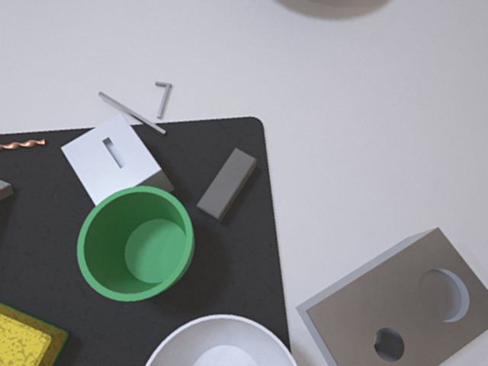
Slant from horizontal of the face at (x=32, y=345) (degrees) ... 0 deg
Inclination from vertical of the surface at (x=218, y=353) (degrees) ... 90 deg
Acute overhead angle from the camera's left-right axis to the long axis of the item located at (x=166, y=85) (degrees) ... 80 deg
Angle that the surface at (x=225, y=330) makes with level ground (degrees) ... 60 deg
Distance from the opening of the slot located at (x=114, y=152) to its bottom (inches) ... 0.3 inches
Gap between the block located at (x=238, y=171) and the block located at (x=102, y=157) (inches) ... 1.2 inches
